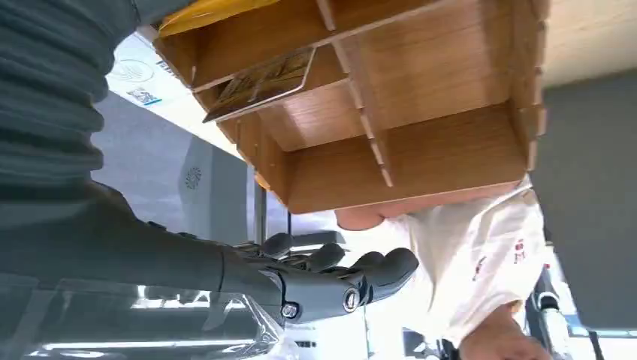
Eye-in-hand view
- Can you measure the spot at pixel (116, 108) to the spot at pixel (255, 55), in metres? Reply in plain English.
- The spot at pixel (116, 108) and the spot at pixel (255, 55) are 1.838 metres apart.
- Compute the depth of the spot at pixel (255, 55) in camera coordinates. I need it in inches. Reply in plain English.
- Relative to the camera, the spot at pixel (255, 55) sits at a depth of 7.5 inches.
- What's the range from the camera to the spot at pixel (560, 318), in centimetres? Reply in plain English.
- The spot at pixel (560, 318) is at a depth of 154.3 centimetres.
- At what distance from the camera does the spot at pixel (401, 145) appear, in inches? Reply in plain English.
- Relative to the camera, the spot at pixel (401, 145) sits at a depth of 10.5 inches.
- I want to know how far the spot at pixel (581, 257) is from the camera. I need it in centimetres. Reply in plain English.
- The z-distance from the camera to the spot at pixel (581, 257) is 27.1 centimetres.
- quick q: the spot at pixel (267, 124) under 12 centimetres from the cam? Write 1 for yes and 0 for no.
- 0
